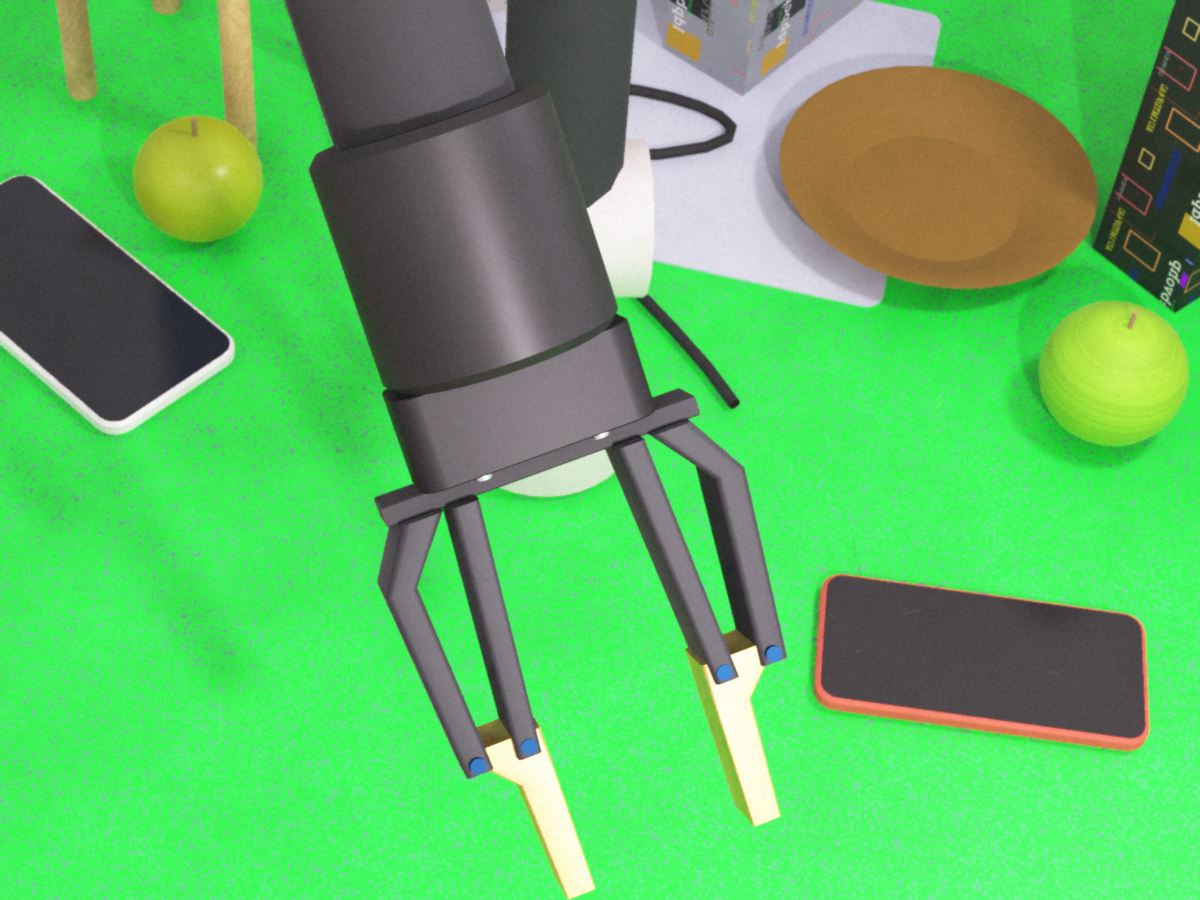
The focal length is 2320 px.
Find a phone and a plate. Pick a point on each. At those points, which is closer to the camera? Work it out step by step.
Phone: at (982, 662), depth ≈ 99.2 cm
Plate: at (938, 177), depth ≈ 118.8 cm
Compare the depths: 99.2 < 118.8
Closer to the camera: phone
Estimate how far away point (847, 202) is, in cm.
117.1
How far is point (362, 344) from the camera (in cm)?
109.3
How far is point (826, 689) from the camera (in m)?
0.977
